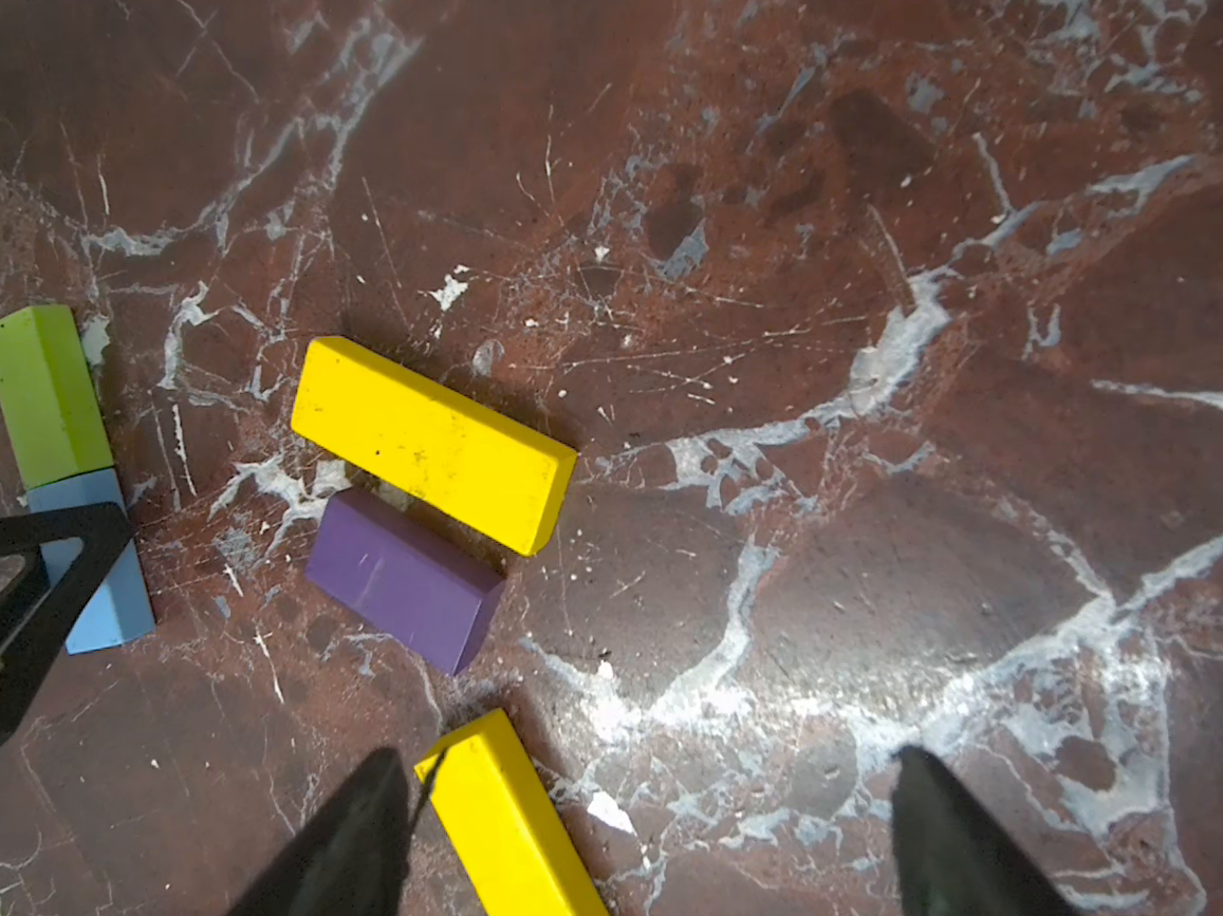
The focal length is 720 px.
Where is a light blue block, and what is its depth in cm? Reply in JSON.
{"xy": [114, 620], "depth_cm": 26.3}
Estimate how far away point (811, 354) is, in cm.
19.4
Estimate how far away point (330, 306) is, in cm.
24.0
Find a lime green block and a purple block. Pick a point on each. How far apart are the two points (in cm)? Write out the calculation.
Lime green block: at (30, 343), depth ≈ 26.2 cm
Purple block: at (418, 590), depth ≈ 22.3 cm
Offset across the image ≈ 17.2 cm
Depth offset = 26.2 − 22.3 = 3.9 cm
Distance = √(offset across the image² + depth offset²) = √(17.2² + 3.9²) = 17.6 cm
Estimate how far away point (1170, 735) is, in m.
0.177
